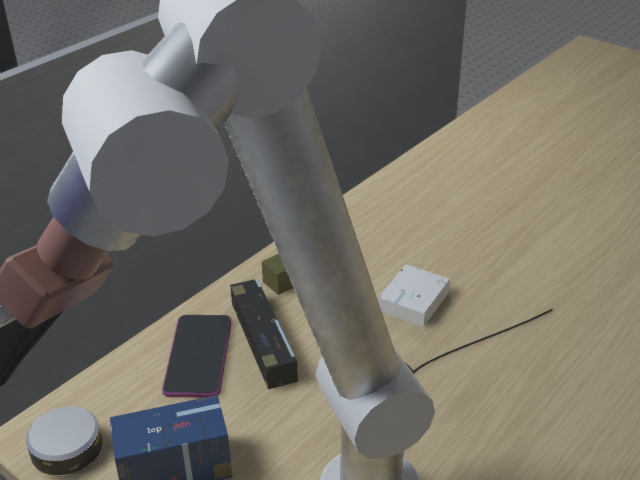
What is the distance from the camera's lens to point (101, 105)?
0.541 m

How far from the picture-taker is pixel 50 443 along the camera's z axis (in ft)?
3.375

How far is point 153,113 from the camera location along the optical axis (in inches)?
20.38

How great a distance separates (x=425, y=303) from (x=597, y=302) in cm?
25.7

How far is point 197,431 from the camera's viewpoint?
3.248 ft

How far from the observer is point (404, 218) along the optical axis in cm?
145.9

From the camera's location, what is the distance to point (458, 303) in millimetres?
1280

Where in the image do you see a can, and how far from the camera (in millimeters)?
(64,440), 1032 millimeters

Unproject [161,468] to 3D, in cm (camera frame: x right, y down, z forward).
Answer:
(-17.8, 25.7, 98.7)

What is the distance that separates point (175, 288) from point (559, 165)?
2.560 feet

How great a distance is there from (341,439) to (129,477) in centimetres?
24.8

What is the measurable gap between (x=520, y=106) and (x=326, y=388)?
41.71 inches

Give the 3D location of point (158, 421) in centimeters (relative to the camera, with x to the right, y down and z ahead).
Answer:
(-18.4, 20.7, 100.3)

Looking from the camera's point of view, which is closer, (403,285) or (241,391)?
(241,391)

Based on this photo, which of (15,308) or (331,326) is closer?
(15,308)

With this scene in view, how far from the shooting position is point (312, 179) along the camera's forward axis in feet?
2.207

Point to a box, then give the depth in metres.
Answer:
(264, 334), 1.173 metres

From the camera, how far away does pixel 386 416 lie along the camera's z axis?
2.765 feet

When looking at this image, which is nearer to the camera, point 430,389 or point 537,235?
point 430,389
